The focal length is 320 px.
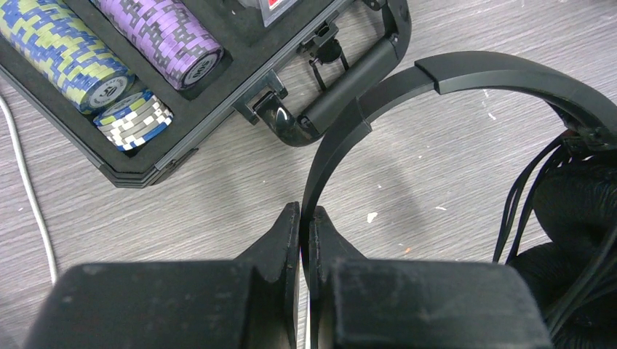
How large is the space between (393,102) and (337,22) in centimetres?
18.8

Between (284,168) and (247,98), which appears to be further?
(284,168)

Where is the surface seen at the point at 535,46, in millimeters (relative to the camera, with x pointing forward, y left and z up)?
(284, -207, 118)

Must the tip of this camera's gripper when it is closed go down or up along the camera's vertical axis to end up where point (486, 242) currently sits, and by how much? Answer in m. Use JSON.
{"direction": "down", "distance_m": 0.044}

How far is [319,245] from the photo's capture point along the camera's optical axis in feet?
0.32

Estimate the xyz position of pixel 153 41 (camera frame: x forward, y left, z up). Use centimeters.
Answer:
(17.9, 8.9, 7.8)

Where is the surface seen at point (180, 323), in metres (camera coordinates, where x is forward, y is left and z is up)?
(0.031, 0.013, -0.015)

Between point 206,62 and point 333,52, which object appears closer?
point 206,62

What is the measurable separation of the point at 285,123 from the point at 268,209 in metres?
0.08

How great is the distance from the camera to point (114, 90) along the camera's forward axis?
0.621 ft

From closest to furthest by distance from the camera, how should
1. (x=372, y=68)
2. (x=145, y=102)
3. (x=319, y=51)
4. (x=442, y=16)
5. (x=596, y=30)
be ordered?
(x=145, y=102)
(x=319, y=51)
(x=372, y=68)
(x=442, y=16)
(x=596, y=30)

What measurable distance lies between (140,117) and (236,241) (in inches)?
4.82

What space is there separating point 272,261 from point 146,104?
15.3 centimetres

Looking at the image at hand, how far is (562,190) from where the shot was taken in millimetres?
127

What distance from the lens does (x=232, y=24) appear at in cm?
20.5

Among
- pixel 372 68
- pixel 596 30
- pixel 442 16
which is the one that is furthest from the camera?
pixel 596 30

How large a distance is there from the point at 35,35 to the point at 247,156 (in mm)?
145

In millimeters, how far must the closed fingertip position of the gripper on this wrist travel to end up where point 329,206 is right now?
120

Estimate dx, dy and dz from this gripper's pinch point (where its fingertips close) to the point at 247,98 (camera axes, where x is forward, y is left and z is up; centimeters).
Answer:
(5.5, 3.7, 6.8)

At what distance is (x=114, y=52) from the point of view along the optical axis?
0.623 feet

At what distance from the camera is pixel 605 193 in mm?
113

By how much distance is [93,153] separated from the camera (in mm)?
192

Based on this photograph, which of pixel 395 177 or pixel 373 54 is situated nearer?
pixel 373 54

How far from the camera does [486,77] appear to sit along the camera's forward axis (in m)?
0.09

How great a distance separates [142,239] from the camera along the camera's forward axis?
249mm

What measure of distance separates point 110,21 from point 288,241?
0.596ft

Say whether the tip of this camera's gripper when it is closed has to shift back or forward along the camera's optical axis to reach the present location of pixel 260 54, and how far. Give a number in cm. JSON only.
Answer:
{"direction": "forward", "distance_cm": 5.2}
